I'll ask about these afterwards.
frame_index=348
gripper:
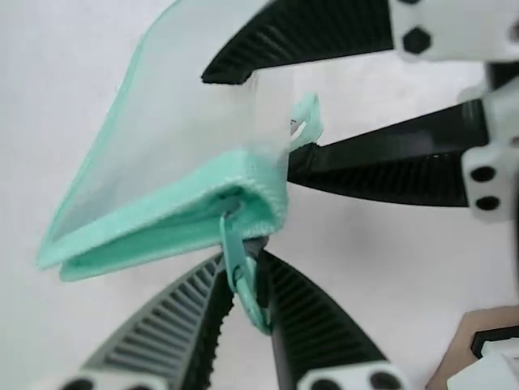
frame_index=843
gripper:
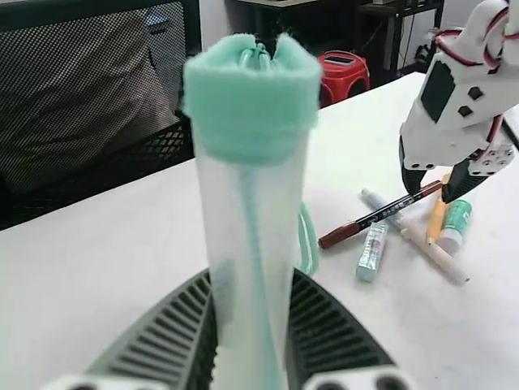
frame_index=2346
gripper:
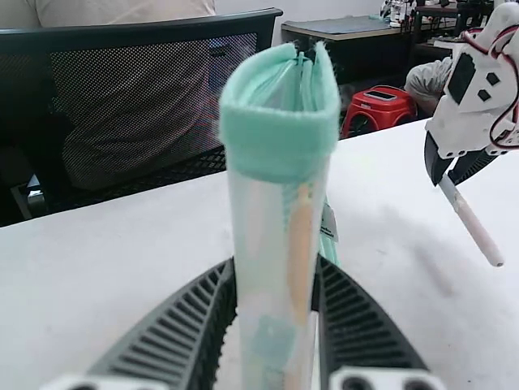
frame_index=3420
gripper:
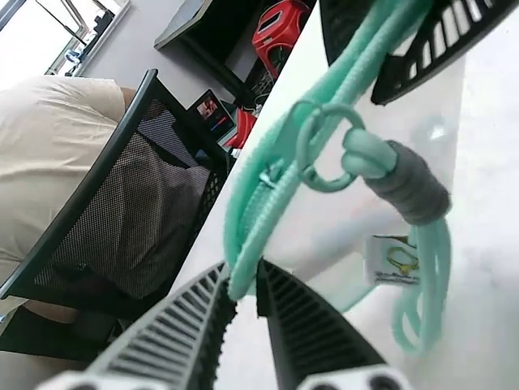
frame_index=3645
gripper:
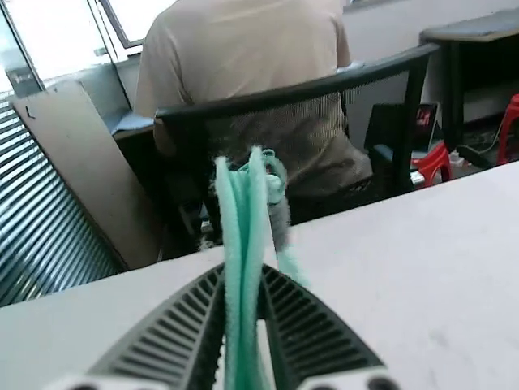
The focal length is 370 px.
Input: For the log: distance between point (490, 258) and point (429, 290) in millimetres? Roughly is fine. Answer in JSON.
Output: {"answer_mm": 84}
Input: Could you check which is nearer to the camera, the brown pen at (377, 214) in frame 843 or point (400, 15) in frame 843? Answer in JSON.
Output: {"answer": "brown pen at (377, 214) in frame 843"}
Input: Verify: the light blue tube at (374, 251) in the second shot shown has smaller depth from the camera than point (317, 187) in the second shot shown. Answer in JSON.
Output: {"answer": true}
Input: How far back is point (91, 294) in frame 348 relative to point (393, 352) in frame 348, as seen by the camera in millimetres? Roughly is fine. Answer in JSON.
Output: {"answer_mm": 96}
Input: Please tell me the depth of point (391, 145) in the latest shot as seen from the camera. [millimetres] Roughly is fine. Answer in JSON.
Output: {"answer_mm": 865}
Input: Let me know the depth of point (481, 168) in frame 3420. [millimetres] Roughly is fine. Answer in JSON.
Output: {"answer_mm": 325}
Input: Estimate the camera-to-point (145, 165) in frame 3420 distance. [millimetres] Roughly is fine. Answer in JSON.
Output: {"answer_mm": 832}
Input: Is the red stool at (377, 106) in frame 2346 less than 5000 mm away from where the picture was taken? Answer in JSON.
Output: {"answer": true}
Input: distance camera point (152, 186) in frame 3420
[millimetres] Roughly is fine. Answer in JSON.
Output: {"answer_mm": 846}
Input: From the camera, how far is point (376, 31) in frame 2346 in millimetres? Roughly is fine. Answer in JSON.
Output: {"answer_mm": 2240}
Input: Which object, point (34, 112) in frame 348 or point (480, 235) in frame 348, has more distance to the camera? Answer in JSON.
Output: {"answer": "point (34, 112) in frame 348"}
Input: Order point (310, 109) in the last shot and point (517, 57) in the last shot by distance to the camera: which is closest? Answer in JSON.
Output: {"answer": "point (310, 109) in the last shot"}
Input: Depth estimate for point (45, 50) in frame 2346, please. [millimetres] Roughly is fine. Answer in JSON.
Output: {"answer_mm": 578}
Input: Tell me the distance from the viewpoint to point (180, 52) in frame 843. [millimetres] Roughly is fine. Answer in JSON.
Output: {"answer_mm": 719}
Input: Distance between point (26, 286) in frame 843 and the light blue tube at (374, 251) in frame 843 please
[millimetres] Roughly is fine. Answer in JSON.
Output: {"answer_mm": 341}
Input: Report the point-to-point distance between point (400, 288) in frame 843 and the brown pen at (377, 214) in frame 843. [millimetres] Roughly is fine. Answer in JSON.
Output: {"answer_mm": 83}
